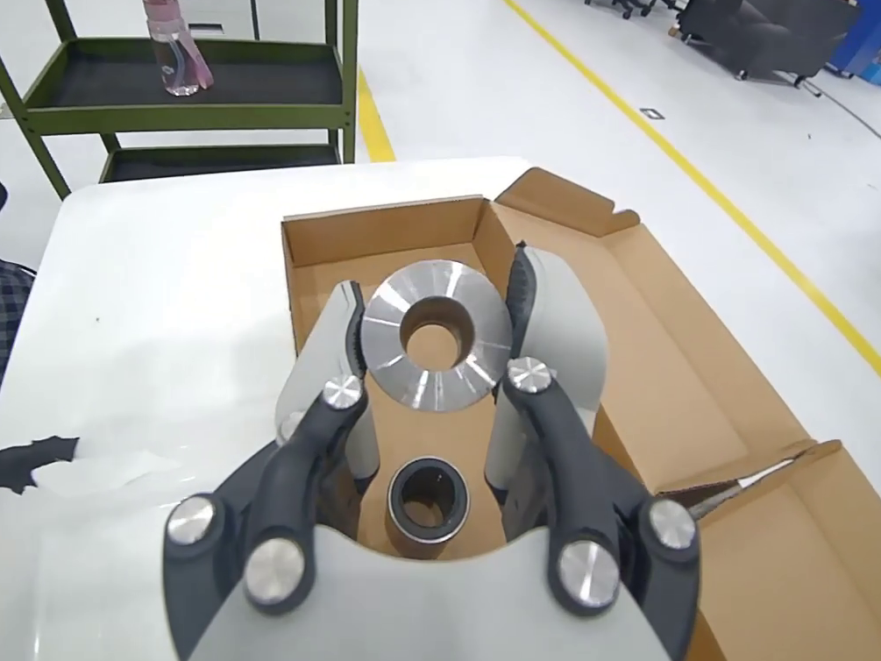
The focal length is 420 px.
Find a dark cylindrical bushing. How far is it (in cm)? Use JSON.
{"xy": [427, 501], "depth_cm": 30.0}
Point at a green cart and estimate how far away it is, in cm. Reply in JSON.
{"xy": [190, 120], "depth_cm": 83.7}
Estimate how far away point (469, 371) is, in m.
0.11
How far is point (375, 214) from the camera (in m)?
0.42
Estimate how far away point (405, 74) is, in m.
1.97
